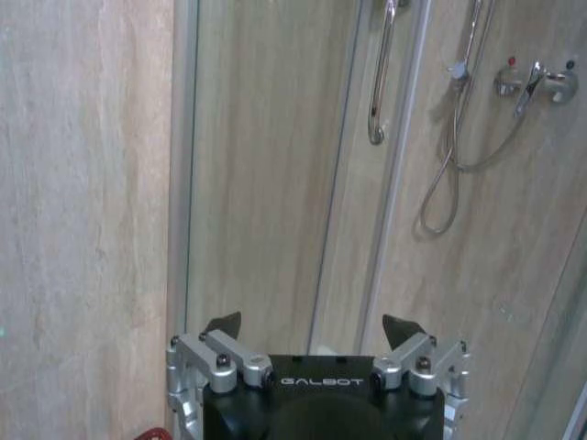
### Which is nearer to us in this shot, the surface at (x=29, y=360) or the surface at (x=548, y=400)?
the surface at (x=29, y=360)

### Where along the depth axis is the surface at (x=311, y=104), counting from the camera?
41.2 in

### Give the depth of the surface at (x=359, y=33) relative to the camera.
45.5 in

